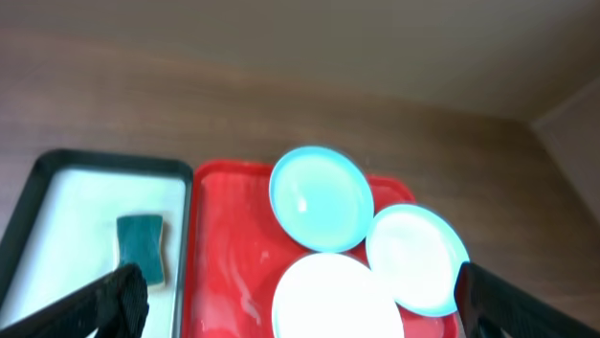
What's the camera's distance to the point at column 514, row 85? About 79.5 cm.
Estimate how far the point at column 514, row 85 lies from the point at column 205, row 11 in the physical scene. About 76.6 cm.
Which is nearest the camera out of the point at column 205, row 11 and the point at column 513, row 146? The point at column 205, row 11.
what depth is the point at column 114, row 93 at About 51.8 cm.
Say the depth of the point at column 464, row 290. About 9.0 cm.
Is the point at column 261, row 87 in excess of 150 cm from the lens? Nope.
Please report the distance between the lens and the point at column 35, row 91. About 47.4 cm.
